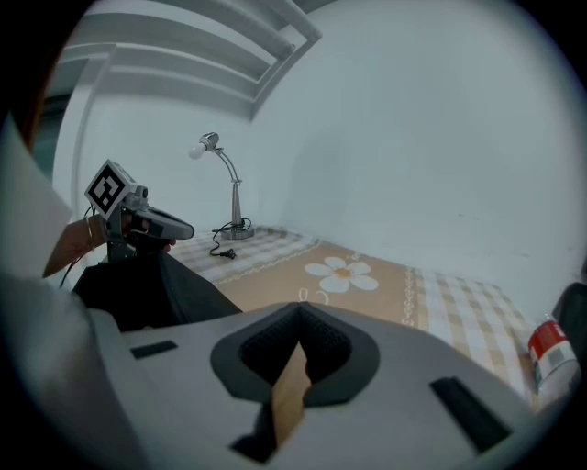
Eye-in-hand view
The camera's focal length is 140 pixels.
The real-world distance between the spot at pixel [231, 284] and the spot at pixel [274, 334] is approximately 0.227 metres.
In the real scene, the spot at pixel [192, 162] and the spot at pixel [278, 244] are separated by 0.639 metres, point to point.
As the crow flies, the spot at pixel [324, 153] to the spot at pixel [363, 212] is 0.271 metres.
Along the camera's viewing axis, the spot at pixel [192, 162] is 0.570 metres out.
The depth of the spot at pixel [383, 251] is 0.405 metres.
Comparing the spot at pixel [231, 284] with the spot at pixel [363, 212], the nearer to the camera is the spot at pixel [231, 284].
